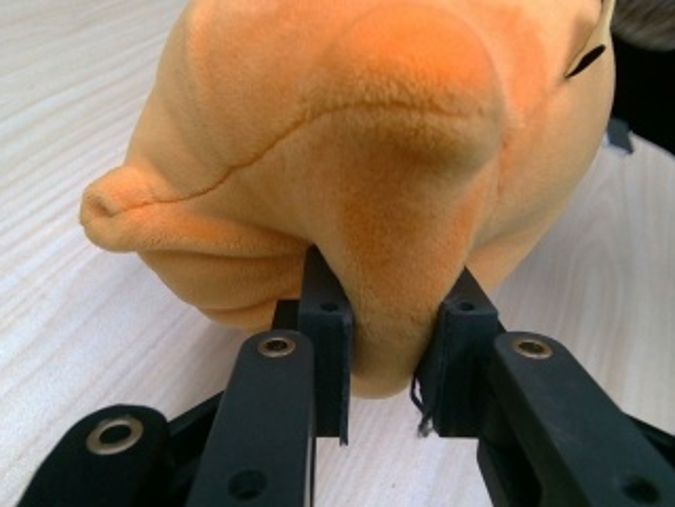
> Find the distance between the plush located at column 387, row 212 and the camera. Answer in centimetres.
7.6 cm
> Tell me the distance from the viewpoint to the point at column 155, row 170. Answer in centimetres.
9.3 cm
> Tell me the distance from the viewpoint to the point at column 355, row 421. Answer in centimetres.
17.8 cm
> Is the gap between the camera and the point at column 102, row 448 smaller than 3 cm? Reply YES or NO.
NO
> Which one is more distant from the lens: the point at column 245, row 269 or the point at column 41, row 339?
The point at column 41, row 339
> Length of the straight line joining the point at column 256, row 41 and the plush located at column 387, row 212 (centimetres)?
3.6 cm
